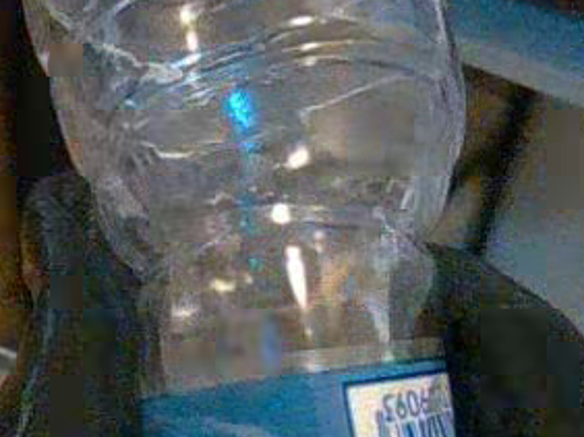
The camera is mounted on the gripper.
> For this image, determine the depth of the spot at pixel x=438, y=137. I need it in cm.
8.9 cm.
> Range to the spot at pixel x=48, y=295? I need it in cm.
7.5 cm.
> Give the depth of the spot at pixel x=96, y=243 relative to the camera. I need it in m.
0.081 m.
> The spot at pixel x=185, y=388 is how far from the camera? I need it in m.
0.069 m.
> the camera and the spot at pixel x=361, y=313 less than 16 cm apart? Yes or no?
Yes.
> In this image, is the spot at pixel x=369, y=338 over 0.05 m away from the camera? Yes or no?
Yes.
